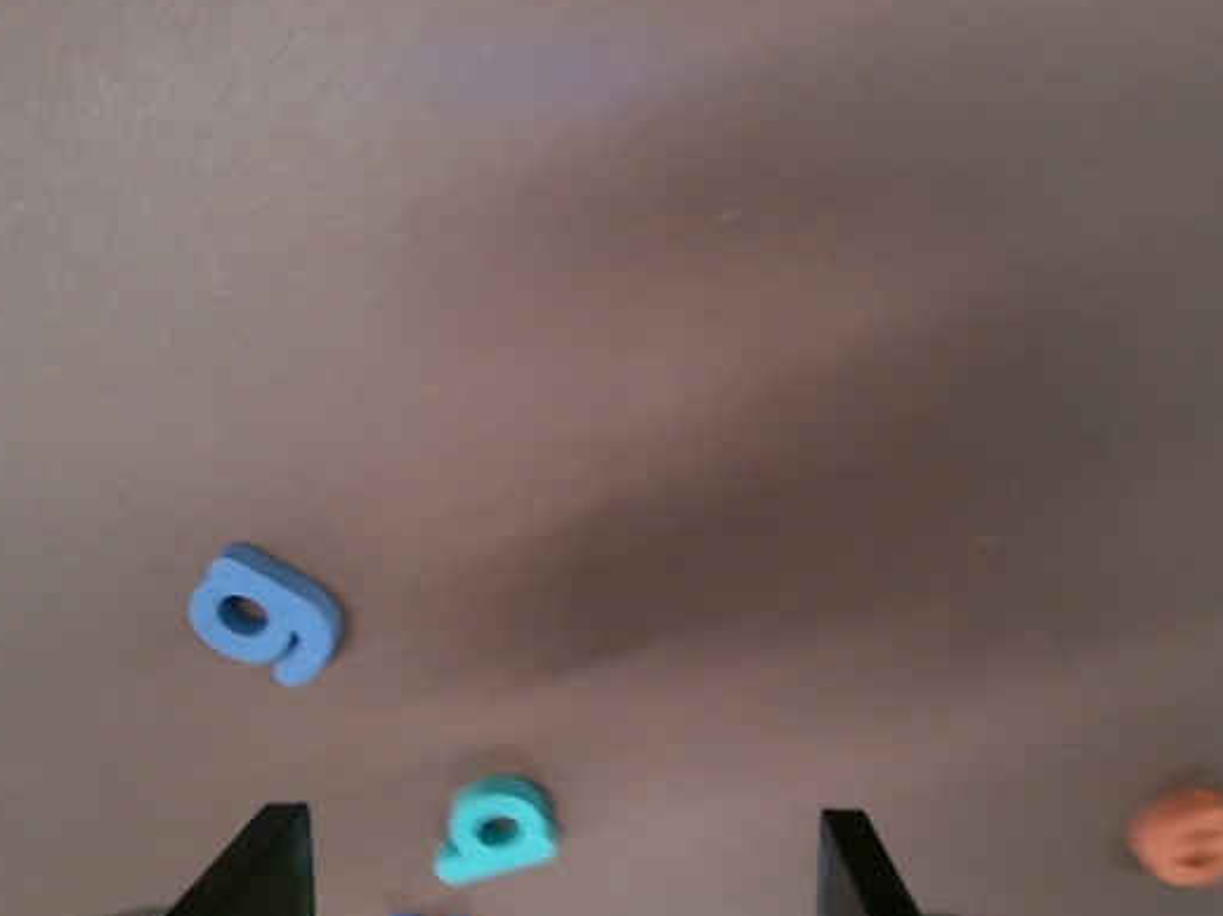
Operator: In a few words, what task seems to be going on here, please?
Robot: Picking up small toy letters
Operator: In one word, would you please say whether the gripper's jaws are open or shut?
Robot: Open
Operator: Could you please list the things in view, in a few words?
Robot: Blue and teal letters, orange object, gripper fingers
Operator: Is the darker blue round letter seen at [267, 614] more than 3 in in width? Yes or no?
Robot: no
